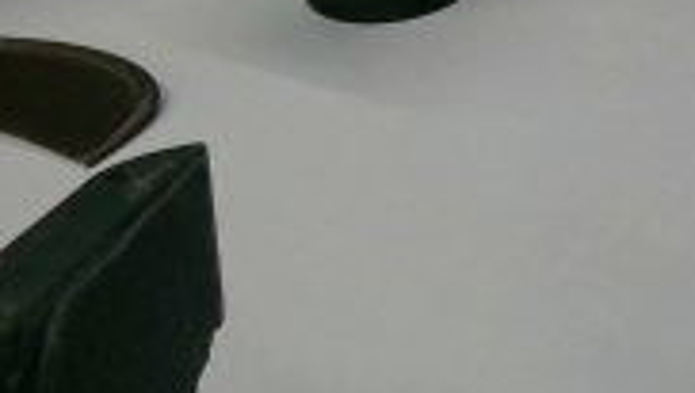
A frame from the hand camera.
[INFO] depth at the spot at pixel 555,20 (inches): 13
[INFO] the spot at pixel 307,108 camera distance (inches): 13
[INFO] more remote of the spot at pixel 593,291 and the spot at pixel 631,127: spot at pixel 631,127
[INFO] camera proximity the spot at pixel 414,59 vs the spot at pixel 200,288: spot at pixel 200,288
